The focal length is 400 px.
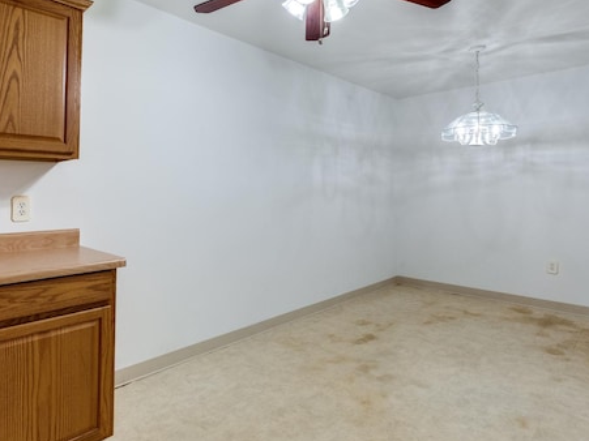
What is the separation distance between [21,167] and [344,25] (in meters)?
2.28

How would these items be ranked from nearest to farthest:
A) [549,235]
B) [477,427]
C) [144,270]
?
[477,427] → [144,270] → [549,235]

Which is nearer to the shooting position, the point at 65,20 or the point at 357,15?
the point at 65,20

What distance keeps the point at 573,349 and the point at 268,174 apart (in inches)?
109

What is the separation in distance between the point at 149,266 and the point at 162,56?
1.40 m

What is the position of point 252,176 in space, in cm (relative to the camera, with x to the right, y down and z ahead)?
(-35, -36, 329)

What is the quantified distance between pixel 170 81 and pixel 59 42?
2.86ft

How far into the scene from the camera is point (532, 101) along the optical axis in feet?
14.1

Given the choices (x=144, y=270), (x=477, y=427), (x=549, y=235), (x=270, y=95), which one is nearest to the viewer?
(x=477, y=427)

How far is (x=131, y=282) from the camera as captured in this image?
8.22 ft

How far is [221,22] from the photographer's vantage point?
278cm

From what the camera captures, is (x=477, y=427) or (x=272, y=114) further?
(x=272, y=114)

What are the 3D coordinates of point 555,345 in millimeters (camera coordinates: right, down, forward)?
(2057, 985, 3315)

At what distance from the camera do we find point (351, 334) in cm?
343

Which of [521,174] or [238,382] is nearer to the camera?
[238,382]

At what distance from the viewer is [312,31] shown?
1.86 metres

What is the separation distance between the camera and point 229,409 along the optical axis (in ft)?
7.33

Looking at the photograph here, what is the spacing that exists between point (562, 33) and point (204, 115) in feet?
9.08

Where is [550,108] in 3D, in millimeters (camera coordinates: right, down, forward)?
(2583, -1136, 4206)

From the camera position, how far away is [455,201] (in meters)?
4.84

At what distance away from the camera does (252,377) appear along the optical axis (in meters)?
2.61

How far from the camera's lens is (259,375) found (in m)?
2.65

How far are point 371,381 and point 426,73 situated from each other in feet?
10.0
